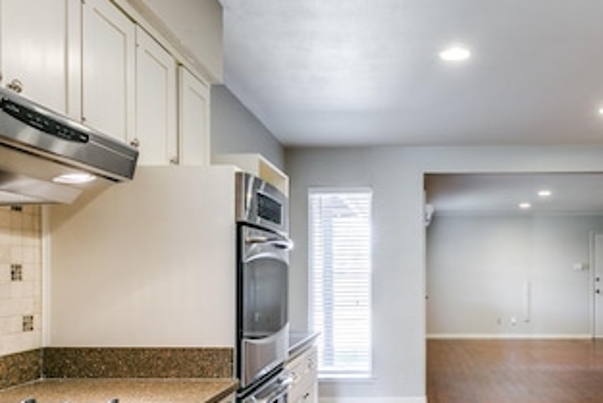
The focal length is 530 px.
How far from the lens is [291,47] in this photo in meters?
3.16

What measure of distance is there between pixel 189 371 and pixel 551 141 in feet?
13.6

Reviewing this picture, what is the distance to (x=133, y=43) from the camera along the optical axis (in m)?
2.11

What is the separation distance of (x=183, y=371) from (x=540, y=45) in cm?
249

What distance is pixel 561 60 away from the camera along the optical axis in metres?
3.05

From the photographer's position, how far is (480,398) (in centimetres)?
495

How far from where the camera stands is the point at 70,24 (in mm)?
1775

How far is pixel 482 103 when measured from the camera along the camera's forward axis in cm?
382

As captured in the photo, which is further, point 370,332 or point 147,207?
point 370,332

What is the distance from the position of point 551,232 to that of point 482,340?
2420 millimetres

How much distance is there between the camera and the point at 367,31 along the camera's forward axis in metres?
2.90

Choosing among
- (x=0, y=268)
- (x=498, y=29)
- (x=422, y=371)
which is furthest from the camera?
(x=422, y=371)

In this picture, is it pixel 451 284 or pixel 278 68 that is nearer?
pixel 278 68

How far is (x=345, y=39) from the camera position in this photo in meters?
3.01

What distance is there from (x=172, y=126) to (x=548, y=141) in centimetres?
372

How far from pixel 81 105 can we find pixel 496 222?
29.1ft

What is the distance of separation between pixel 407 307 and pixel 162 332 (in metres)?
3.39

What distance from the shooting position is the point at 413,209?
5.01 metres

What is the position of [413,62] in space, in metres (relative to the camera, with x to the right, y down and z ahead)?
(0.69, -0.81, 3.23)

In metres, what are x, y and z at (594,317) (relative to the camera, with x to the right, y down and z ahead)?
(5.45, 2.12, 8.79)

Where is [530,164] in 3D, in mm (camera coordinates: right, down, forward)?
(2264, -362, 4947)

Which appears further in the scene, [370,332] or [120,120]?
[370,332]

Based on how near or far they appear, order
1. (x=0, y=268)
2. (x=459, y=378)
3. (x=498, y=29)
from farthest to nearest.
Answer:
(x=459, y=378) → (x=498, y=29) → (x=0, y=268)
